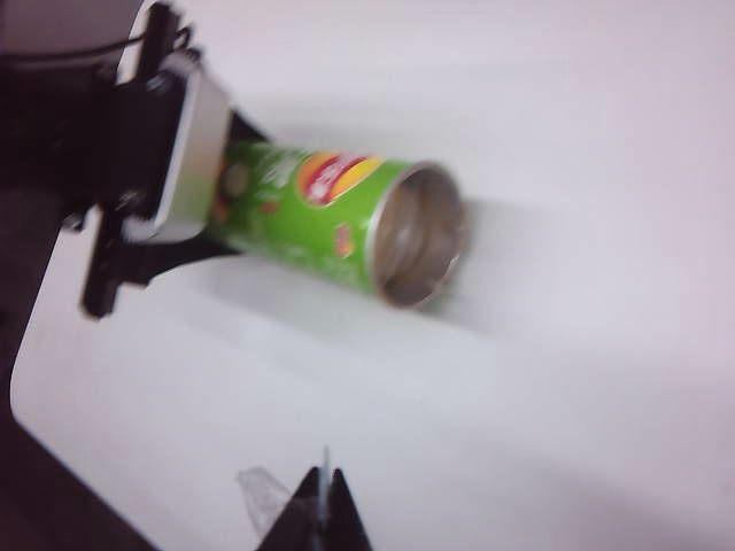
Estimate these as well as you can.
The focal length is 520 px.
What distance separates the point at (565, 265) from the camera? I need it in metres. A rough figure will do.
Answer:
0.25
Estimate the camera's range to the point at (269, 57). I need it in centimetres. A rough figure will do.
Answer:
42
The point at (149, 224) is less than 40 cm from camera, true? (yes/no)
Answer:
yes
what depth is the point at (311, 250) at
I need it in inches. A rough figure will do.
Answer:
9
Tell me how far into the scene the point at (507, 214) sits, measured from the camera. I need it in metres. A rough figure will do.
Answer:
0.27
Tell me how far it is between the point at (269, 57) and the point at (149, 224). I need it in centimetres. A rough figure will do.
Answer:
26
